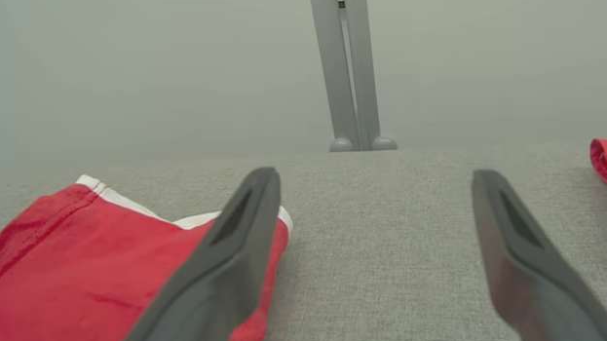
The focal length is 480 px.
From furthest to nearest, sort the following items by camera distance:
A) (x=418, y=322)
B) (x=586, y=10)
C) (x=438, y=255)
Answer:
(x=586, y=10) > (x=438, y=255) > (x=418, y=322)

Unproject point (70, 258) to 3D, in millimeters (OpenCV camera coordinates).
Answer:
(-125, 47, 277)

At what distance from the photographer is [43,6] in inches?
30.69

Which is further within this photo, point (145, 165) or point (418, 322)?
point (145, 165)

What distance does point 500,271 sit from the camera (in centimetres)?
8.3

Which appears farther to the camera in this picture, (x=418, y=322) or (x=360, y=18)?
(x=360, y=18)

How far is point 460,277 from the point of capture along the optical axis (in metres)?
0.274

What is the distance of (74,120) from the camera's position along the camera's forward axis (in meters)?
0.882

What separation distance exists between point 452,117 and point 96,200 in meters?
0.541

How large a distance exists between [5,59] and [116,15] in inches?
9.46

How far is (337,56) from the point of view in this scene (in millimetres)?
705

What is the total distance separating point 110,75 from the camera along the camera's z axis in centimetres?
81.6

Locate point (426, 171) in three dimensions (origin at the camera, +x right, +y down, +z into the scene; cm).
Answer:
(10.1, 0.2, 39.2)

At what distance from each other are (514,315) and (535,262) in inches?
0.39

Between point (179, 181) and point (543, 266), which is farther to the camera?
point (179, 181)

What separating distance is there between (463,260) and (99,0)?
27.26 inches

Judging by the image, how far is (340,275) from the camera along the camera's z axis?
0.964ft

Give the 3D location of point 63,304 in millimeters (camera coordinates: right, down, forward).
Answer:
(-117, 66, 252)

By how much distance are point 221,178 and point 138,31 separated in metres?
0.430

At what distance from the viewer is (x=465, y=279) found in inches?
10.70

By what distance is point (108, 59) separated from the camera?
2.632ft

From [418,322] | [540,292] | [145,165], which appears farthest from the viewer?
[145,165]

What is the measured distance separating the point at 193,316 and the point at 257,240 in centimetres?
2.1
